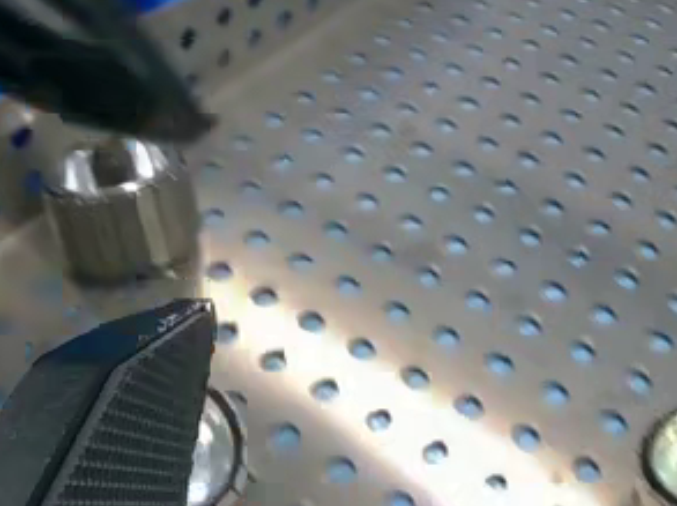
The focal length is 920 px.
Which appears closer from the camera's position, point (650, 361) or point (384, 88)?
point (650, 361)

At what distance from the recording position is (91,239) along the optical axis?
24.5 cm

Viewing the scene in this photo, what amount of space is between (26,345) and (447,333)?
0.362 ft

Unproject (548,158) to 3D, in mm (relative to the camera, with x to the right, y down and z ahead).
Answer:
(71, -32, 302)

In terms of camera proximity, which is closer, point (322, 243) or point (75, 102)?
point (75, 102)

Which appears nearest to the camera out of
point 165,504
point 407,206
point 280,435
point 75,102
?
point 165,504

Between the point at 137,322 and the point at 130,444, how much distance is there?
0.02m

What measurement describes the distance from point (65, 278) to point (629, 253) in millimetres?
164

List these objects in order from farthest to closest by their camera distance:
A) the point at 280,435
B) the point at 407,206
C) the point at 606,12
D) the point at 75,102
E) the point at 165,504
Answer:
the point at 606,12 → the point at 407,206 → the point at 280,435 → the point at 75,102 → the point at 165,504

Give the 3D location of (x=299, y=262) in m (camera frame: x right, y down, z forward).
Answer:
(-0.011, 0.003, 0.270)

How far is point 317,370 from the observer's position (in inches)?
9.40

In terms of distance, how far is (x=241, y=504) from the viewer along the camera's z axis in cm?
21.1

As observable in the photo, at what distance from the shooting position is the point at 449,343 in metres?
0.25

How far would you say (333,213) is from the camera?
28.2 cm

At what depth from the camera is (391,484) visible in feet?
0.70

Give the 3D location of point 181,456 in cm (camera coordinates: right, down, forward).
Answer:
(-1.6, 2.0, 9.5)

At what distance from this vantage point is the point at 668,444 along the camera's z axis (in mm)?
194

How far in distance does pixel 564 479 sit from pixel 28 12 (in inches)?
6.22

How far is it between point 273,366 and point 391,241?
2.18 inches

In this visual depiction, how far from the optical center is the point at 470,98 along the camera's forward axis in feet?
1.07

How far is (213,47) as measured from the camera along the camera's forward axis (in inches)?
12.21

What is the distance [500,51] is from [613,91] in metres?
0.05

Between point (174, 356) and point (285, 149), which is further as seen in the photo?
point (285, 149)
